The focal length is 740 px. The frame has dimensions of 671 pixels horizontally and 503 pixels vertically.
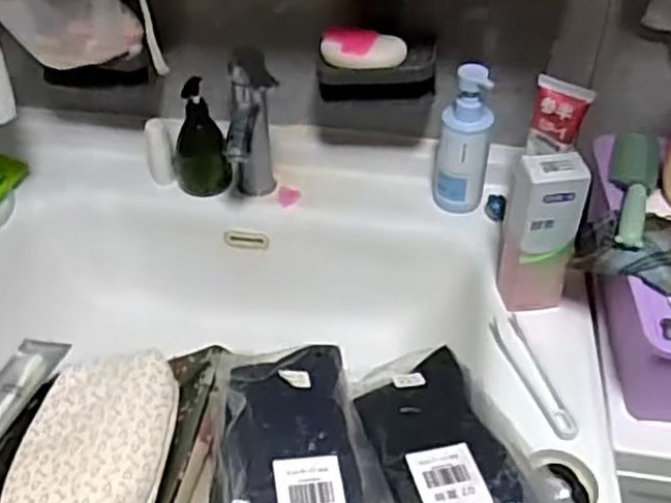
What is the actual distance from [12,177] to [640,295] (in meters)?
0.756

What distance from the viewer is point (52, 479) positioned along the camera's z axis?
1.930ft

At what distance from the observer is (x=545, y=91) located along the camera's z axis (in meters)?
0.745

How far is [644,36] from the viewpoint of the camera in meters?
0.799

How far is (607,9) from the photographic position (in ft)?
2.621

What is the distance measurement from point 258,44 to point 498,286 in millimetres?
442

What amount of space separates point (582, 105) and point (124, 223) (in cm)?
55.4

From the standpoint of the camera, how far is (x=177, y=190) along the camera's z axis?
93.8 centimetres

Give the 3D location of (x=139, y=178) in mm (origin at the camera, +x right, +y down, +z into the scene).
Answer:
(-249, -93, 939)

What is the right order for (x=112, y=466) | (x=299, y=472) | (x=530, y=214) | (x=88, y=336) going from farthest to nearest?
(x=88, y=336) → (x=530, y=214) → (x=112, y=466) → (x=299, y=472)

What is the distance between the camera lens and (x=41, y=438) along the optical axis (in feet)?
2.093

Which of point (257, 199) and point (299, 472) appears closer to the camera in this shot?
point (299, 472)

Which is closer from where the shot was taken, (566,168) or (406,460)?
(406,460)

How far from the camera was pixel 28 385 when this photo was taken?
2.316ft

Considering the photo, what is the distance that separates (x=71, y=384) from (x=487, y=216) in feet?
1.655

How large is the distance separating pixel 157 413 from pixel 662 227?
1.606 ft

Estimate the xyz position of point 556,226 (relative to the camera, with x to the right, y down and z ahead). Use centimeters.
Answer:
(21.3, -2.4, 71.2)

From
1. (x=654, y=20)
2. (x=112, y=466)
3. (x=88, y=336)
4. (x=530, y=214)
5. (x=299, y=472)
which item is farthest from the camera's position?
(x=88, y=336)

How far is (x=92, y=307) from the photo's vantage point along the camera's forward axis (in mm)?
898

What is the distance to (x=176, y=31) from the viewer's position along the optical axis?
941mm

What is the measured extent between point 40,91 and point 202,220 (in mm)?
273

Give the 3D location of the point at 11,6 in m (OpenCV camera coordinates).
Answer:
(-0.351, -0.266, 0.801)

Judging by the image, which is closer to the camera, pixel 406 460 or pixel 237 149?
pixel 406 460
